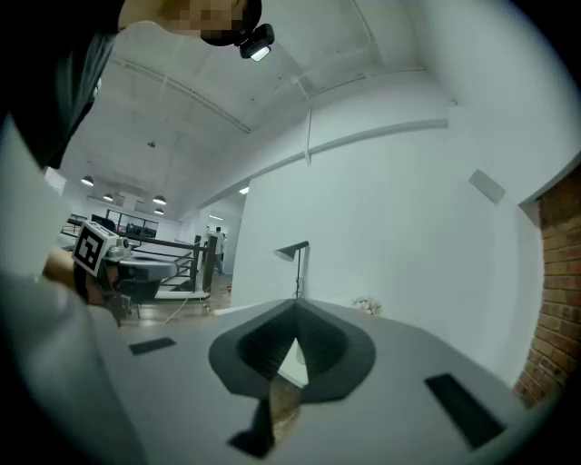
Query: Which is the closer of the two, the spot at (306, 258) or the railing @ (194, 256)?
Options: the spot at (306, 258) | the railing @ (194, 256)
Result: the spot at (306, 258)
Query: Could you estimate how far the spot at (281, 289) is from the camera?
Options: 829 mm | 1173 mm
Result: 1173 mm
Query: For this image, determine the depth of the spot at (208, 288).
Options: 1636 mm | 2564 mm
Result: 2564 mm
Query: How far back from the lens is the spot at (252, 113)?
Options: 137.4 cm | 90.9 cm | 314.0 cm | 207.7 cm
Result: 207.7 cm
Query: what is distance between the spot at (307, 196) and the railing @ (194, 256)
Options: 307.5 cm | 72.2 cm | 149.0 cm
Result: 307.5 cm
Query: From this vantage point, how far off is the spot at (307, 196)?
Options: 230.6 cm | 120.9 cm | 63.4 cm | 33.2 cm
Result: 120.9 cm
